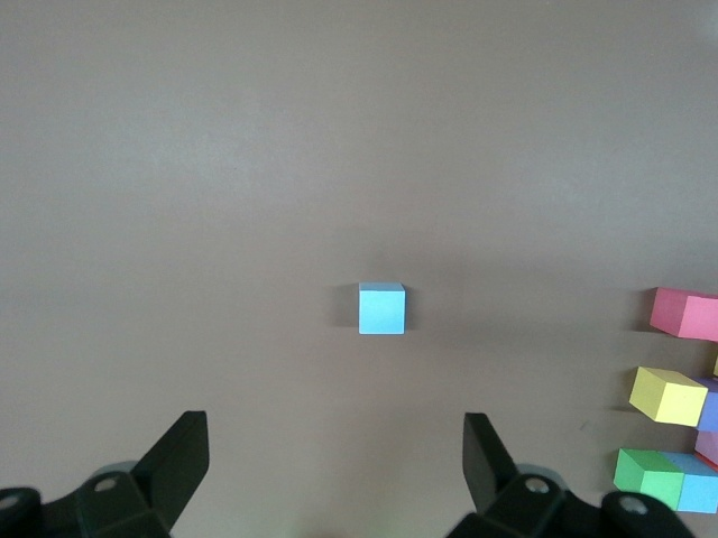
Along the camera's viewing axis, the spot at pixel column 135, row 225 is 61 centimetres out.
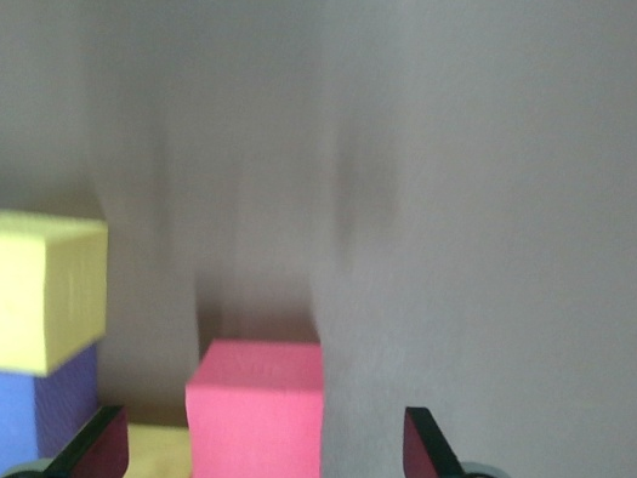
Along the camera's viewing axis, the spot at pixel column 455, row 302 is 26 centimetres out.
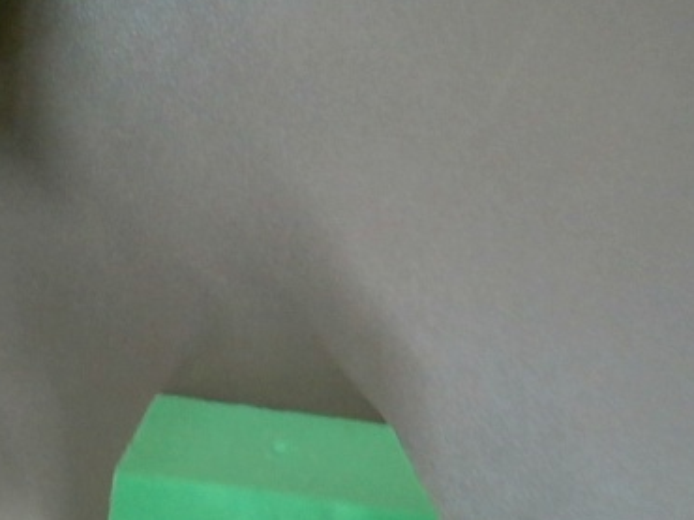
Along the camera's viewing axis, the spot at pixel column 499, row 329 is 19 centimetres out.
